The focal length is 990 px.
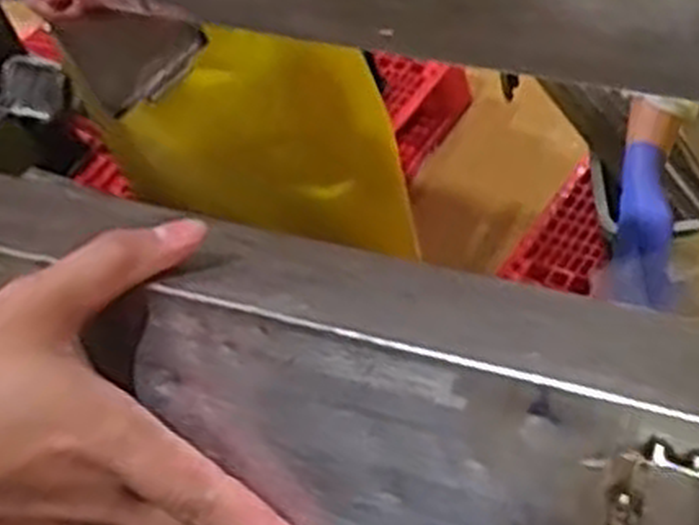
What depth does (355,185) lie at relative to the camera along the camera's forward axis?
54.63 inches

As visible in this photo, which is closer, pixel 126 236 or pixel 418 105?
pixel 126 236

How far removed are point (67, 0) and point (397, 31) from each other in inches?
11.14

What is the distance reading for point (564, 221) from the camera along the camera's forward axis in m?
1.862

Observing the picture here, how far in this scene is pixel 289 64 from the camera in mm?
1203

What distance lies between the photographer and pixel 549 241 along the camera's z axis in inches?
73.22

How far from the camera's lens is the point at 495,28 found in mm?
594

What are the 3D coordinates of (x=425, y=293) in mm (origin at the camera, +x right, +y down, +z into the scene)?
(30, 12, 393)

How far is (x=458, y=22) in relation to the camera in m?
0.603

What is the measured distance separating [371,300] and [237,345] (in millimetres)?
49

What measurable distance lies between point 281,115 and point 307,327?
0.910m

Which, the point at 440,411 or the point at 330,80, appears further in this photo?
the point at 330,80

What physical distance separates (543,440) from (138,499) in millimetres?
154

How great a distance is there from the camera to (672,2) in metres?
0.491

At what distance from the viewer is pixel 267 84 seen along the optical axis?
1213mm

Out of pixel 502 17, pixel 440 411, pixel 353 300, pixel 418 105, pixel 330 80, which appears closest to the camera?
pixel 440 411

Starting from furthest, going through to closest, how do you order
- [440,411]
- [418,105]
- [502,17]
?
[418,105]
[502,17]
[440,411]

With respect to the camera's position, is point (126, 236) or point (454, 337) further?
point (126, 236)

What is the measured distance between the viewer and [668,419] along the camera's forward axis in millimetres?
297

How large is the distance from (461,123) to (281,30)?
172.6 cm

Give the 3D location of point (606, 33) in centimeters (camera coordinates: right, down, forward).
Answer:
(14.3, -12.9, 54.1)

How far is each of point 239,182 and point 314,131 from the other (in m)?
0.115

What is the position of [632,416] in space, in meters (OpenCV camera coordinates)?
(0.087, 0.049, 0.303)
